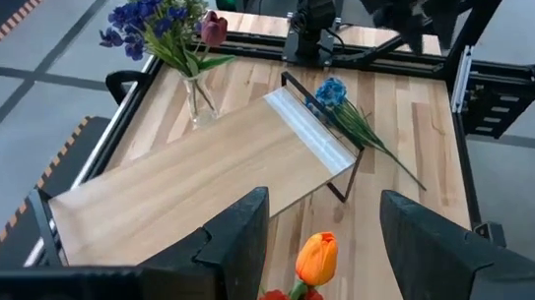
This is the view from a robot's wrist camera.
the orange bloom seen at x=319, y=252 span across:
1.3 in
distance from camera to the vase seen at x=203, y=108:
28.5 in
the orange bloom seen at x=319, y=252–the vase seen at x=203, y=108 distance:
21.7 in
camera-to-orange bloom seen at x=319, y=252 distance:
10.1 in
